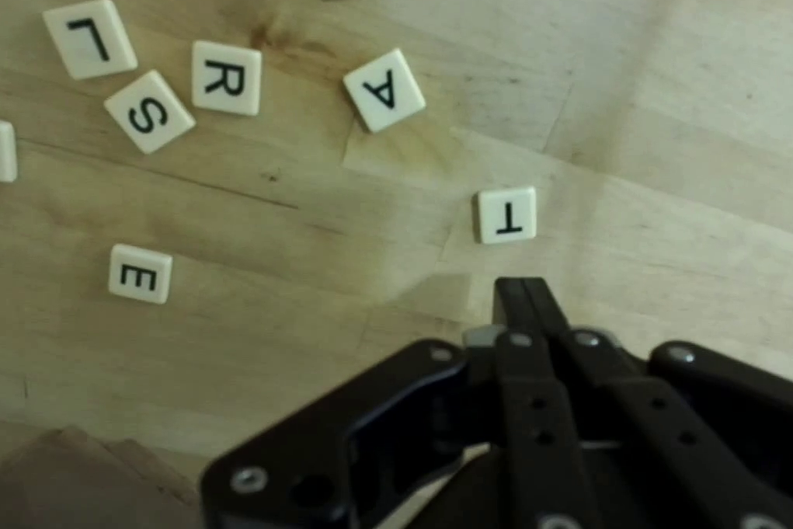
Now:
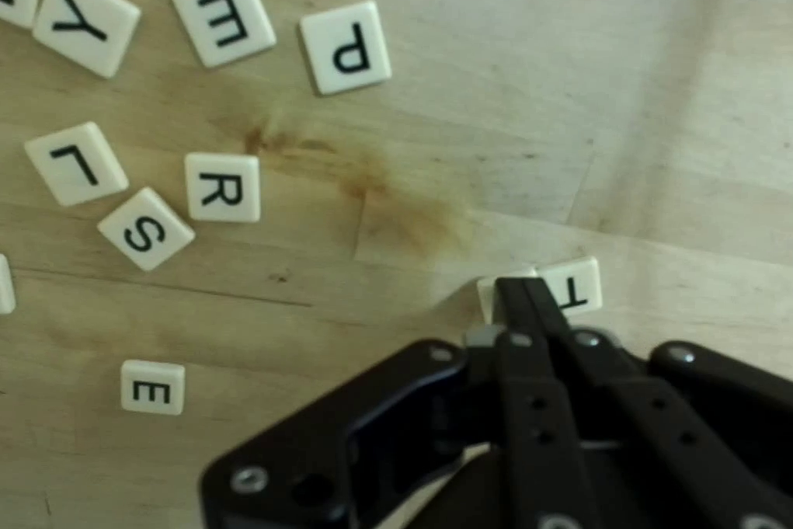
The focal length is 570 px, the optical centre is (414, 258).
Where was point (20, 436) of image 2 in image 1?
[7, 312]
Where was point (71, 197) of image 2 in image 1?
[82, 71]
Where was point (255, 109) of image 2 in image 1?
[264, 4]
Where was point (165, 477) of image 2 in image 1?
[142, 369]
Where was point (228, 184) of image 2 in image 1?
[231, 74]
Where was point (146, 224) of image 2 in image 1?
[150, 106]
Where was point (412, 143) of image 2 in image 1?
[406, 55]
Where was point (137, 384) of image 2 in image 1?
[125, 268]
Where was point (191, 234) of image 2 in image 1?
[192, 121]
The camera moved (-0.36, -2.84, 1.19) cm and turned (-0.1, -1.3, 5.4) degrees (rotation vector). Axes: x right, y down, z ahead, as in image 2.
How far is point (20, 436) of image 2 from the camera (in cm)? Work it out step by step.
Match in image 1: (7, 312)
Lens distortion: small
Corrected for the turn = (7, 312) rotated by (0.1, 1.3, -5.4) degrees = (33, 347)
Disparity in y = 347 − 436 = -89 px
Pixels from centre = 347 − 258 = 89 px
Depth = (focal length × move down − pixels from centre × move ahead) ÷ disparity = (570 × (-2.84) − 89 × 1.19) ÷ (-89) = (-1618.8 − 105.91) ÷ (-89) = -1724.71 ÷ (-89) = 19.4 cm
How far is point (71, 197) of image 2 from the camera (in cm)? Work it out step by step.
Match in image 1: (82, 71)
Lens distortion: small
Corrected for the turn = (82, 71) rotated by (0.1, 1.3, -5.4) degrees = (83, 103)
Disparity in y = 103 − 197 = -94 px
Pixels from centre = 103 − 258 = -155 px
Depth = (focal length × move down − pixels from centre × move ahead) ÷ disparity = (570 × (-2.84) − (-155) × 1.19) ÷ (-94) = (-1618.8 − (-184.45)) ÷ (-94) = -1434.35 ÷ (-94) = 15.3 cm
